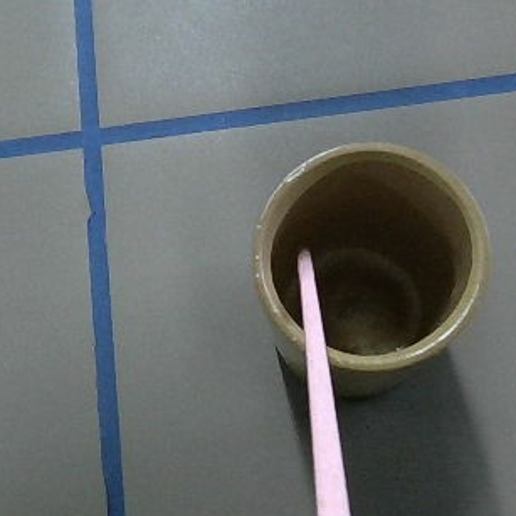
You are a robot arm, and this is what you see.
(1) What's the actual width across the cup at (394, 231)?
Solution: around 9 cm
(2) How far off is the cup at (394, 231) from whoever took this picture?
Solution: around 35 cm
